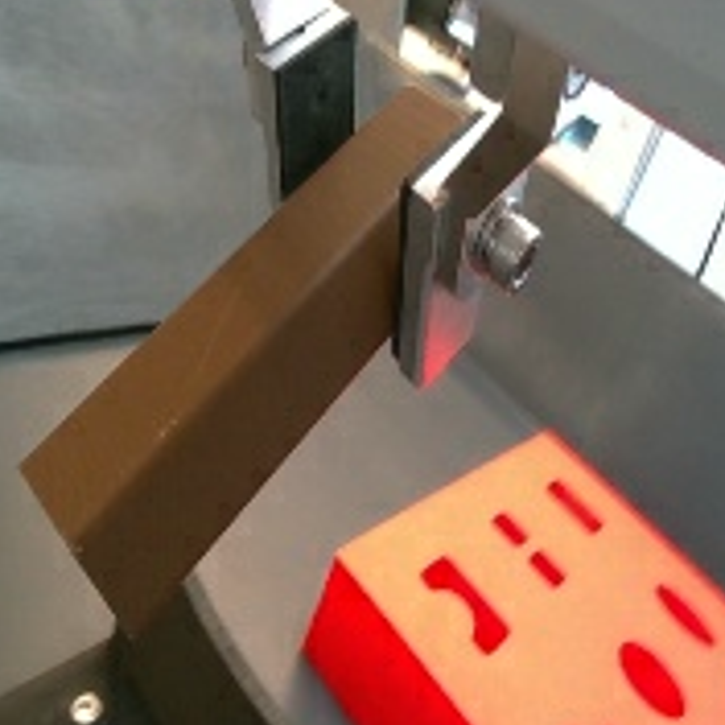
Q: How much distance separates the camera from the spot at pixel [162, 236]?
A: 44.8cm
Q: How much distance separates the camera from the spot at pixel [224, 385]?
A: 11.0cm
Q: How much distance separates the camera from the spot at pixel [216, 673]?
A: 21.6cm
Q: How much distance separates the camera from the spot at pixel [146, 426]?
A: 10.6cm
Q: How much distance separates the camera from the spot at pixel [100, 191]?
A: 41.6cm
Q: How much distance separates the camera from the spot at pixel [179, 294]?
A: 45.0cm
